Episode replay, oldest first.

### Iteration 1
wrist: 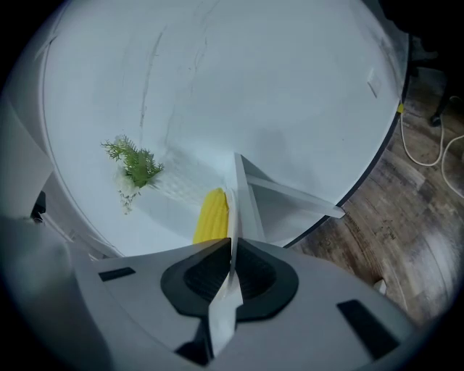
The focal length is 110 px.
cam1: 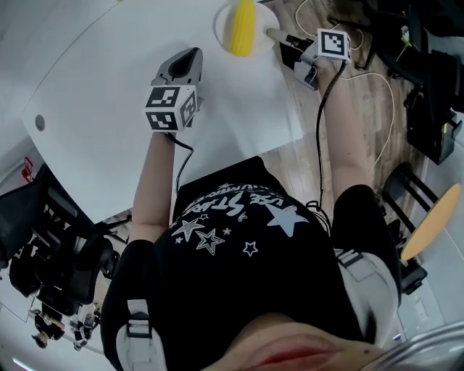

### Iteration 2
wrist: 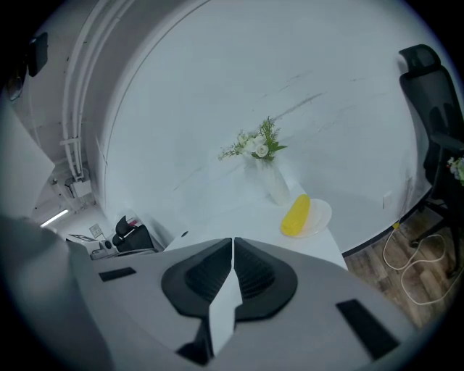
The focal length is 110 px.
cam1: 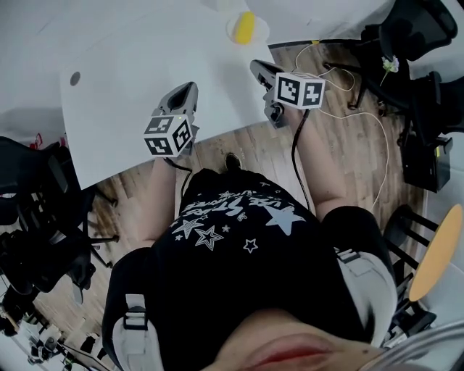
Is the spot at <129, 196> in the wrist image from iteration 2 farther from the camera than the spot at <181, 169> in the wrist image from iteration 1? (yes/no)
yes
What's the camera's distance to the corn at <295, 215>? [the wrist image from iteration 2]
around 258 millimeters
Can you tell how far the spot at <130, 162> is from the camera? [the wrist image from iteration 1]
around 196 millimeters
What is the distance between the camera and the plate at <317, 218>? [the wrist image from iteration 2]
around 252 millimeters
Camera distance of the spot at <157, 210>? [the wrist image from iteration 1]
around 524 millimeters
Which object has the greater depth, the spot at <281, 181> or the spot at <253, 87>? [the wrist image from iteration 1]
the spot at <281, 181>
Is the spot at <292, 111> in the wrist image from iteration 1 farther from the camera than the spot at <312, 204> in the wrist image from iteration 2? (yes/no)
no
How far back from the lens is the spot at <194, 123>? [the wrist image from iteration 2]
around 539 millimeters
